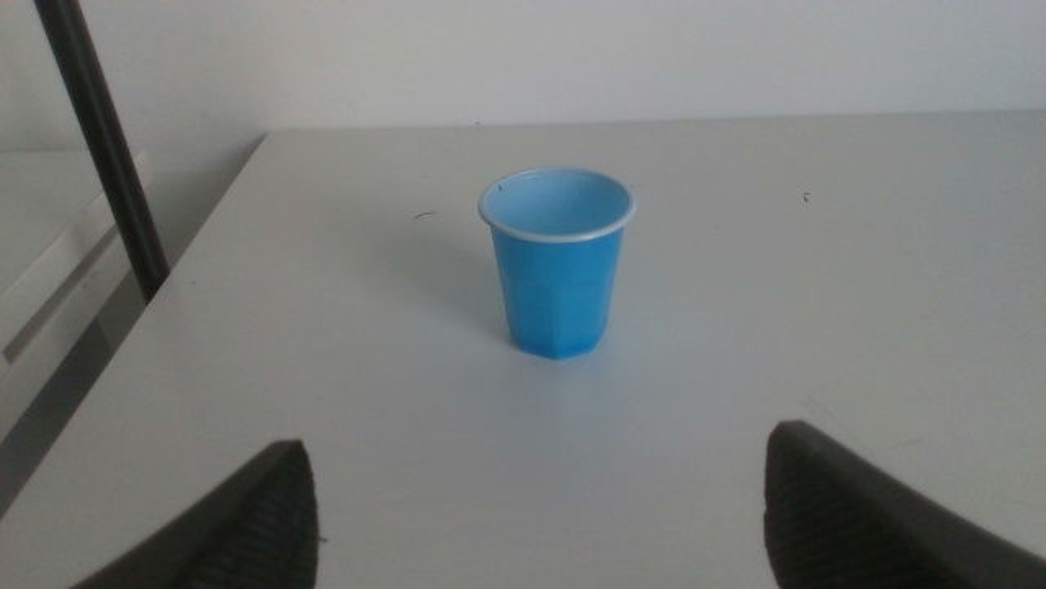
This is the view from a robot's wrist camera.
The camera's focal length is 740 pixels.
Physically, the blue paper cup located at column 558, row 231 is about 0.10 m in length.
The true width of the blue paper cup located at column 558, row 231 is 0.06 m.
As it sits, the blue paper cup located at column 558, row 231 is 0.08 m tall.
